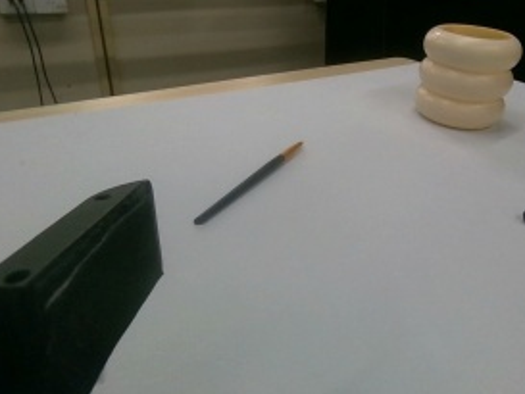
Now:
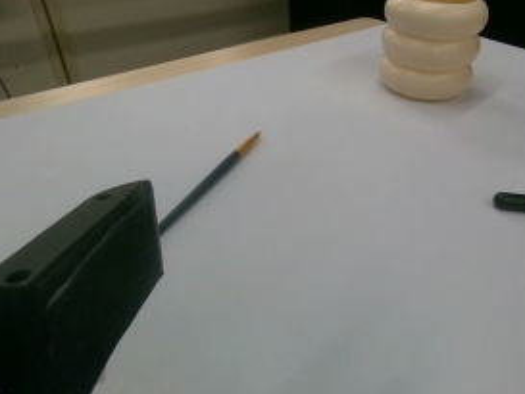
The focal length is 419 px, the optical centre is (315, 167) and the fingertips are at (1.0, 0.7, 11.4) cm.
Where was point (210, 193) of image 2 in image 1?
[252, 191]
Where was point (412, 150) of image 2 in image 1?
[444, 169]
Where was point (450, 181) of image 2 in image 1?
[480, 198]
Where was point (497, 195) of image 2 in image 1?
out of view
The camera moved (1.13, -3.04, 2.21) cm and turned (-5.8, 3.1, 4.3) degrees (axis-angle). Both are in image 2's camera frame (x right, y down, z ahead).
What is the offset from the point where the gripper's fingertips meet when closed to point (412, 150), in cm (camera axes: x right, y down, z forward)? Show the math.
In image 1: (444, 169)
Lens distortion: small
Without the rotation = (444, 169) rotated by (5.8, -3.1, -4.3) degrees = (418, 118)
Disparity in y = 118 - 150 = -32 px
Pixels from centre = 118 - 167 = -49 px
Depth = (focal length × move down - pixels from centre × move ahead) / disparity = (419 × (-3.04) - (-49) × 2.21) / (-32) = (-1273.76 - (-108.29)) / (-32) = -1165.47 / (-32) = 36.4 cm
Right of the camera = (x - centre x) × depth / focal length = (412 - 315) × 36.4 / 419 = 8.4 cm
Down from the camera = (y - centre y) × depth / focal length = (150 - 167) × 36.4 / 419 = -1.5 cm
Offset = (right, down, depth) - fingertips = (8.4, -1.5, 36.4) - (1.0, 0.7, 11.4) = (7.4, -2.2, 25.0) cm
Would closing now pinch that exact spot? no
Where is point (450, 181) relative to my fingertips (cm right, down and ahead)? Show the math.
In image 1: (480, 198)
Lens distortion: small
Without the rotation = (480, 198) rotated by (5.8, -3.1, -4.3) degrees = (454, 144)
Disparity in y = 144 - 181 = -37 px
Pixels from centre = 144 - 167 = -23 px
Depth = (focal length × move down - pixels from centre × move ahead) / disparity = (419 × (-3.04) - (-23) × 2.21) / (-37) = (-1273.76 - (-50.83)) / (-37) = -1222.93 / (-37) = 33.1 cm
Right of the camera = (x - centre x) × depth / focal length = (450 - 315) × 33.1 / 419 = 10.7 cm
Down from the camera = (y - centre y) × depth / focal length = (181 - 167) × 33.1 / 419 = 1.1 cm
Offset = (right, down, depth) - fingertips = (10.7, 1.1, 33.1) - (1.0, 0.7, 11.4) = (9.7, 0.4, 21.7) cm
Would closing now pinch that exact spot? no
